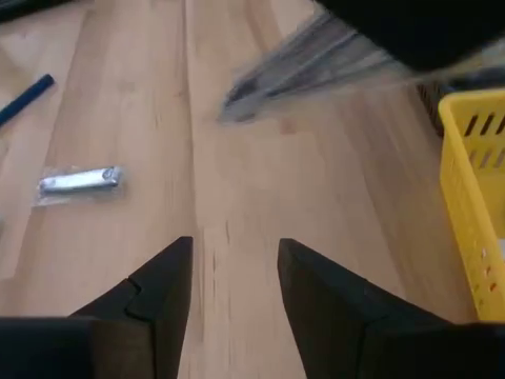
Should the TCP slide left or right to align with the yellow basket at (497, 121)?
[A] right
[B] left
A
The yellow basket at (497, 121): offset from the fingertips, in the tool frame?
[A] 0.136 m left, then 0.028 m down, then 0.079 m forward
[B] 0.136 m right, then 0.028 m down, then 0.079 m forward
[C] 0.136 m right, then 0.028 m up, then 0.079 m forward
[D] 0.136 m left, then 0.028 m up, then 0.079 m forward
C
